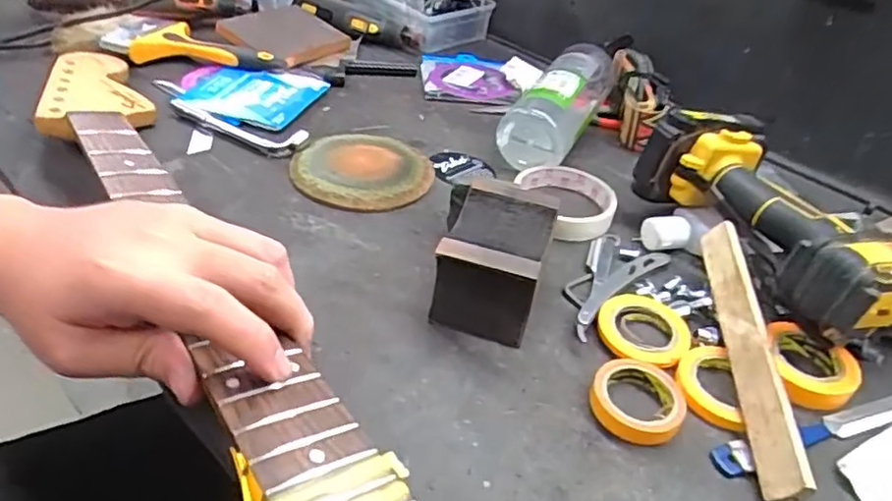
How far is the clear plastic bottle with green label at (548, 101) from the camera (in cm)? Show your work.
Edges: (602, 48), (511, 167)
Real size across the view ≈ 14.5 cm
Size in pixels = √((602 - 511)² + (167 - 48)²) = 150 px
Focal length ≈ 630 px
Distance from the camera = focal length · real size / size in pixels = 630 · 14.5 / 150 = 60.9 cm
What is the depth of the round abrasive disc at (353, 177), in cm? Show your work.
Edges: (289, 163), (435, 179)
Real size across the view ≈ 12.6 cm
Size in pixels = √((435 - 289)² + (179 - 163)²) = 147 px
Distance from the camera = focal length · real size / size in pixels = 630 · 12.6 / 147 = 54.0 cm
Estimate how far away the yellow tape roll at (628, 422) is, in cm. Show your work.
Edges: (588, 402), (685, 402)
Real size across the view ≈ 5.6 cm
Size in pixels = 685 - 588 = 97 px
Distance from the camera = focal length · real size / size in pixels = 630 · 5.6 / 97 = 36.4 cm
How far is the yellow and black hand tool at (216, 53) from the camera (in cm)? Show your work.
Edges: (127, 55), (284, 62)
Real size across the view ≈ 17.2 cm
Size in pixels = √((284 - 127)² + (62 - 55)²) = 157 px
Distance from the camera = focal length · real size / size in pixels = 630 · 17.2 / 157 = 69.0 cm
